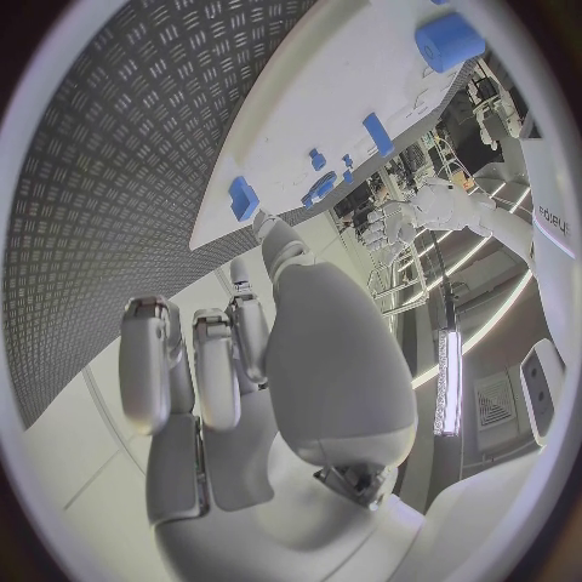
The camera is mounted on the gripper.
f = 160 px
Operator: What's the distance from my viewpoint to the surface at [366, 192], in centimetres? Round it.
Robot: 155
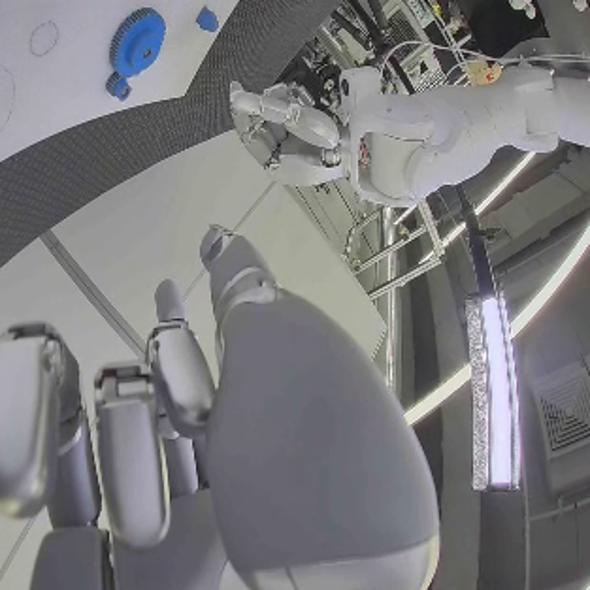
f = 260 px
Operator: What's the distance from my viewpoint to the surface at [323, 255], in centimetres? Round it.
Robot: 139
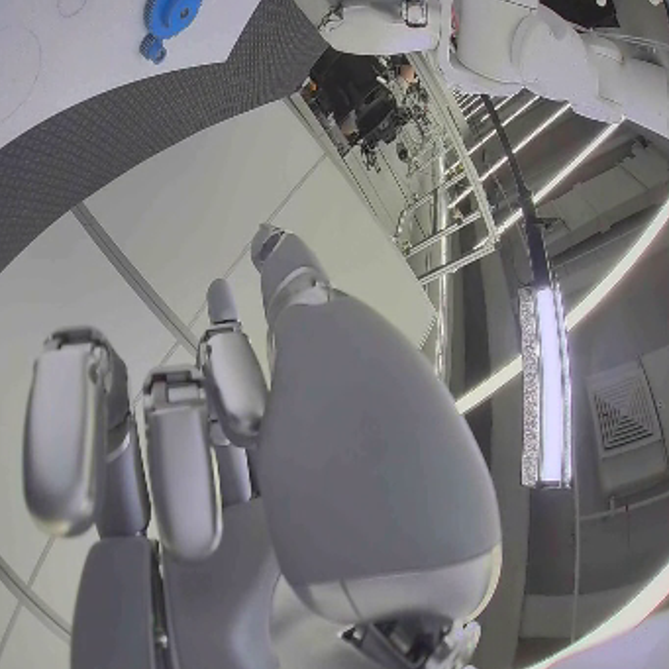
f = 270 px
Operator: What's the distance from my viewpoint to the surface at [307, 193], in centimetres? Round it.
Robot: 121
